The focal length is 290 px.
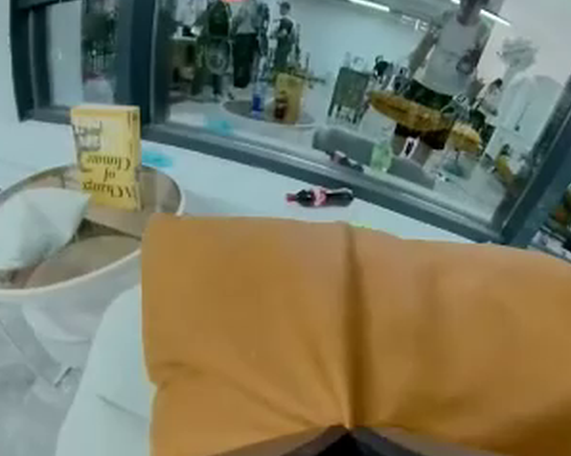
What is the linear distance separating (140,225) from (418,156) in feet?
3.211

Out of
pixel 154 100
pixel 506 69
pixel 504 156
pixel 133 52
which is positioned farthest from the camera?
pixel 154 100

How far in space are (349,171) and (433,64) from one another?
506 mm

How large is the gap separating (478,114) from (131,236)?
1.134 meters

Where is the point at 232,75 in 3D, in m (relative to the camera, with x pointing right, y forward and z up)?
(-0.231, 1.204, 0.638)

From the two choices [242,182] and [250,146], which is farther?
[250,146]

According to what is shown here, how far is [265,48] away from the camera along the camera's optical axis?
3.636ft

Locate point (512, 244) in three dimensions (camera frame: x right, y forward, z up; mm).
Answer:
(852, 892, -28)

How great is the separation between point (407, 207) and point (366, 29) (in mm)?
662

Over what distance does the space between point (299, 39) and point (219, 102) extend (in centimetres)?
43.9

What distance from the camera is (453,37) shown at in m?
0.817

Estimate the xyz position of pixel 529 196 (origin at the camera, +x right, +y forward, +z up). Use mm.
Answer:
(868, 834, 158)

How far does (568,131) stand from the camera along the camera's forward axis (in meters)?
0.690

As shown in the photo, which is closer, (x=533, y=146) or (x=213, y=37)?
(x=533, y=146)

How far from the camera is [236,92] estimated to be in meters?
1.241

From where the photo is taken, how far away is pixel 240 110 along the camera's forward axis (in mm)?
1275

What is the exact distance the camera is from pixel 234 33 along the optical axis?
1108mm

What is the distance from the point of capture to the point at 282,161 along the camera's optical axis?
3.685ft

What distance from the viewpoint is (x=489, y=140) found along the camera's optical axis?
0.909 meters

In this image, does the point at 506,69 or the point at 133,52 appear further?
the point at 133,52

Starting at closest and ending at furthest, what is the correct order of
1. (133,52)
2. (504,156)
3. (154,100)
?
1. (504,156)
2. (133,52)
3. (154,100)

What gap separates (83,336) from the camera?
1.852 ft

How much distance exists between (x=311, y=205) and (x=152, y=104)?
881 millimetres
